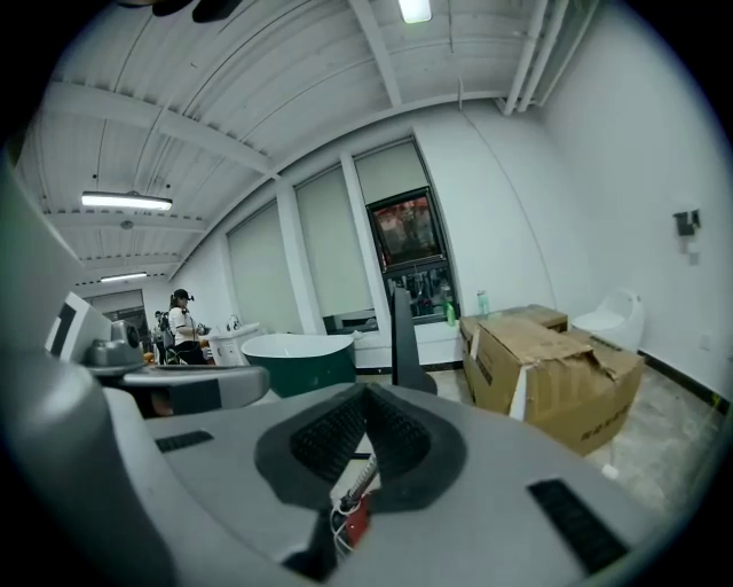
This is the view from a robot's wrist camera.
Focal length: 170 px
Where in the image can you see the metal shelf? no metal shelf in view
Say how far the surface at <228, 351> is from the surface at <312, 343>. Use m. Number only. 1.4
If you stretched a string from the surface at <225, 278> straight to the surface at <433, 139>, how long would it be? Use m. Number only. 3.6
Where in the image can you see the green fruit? no green fruit in this image
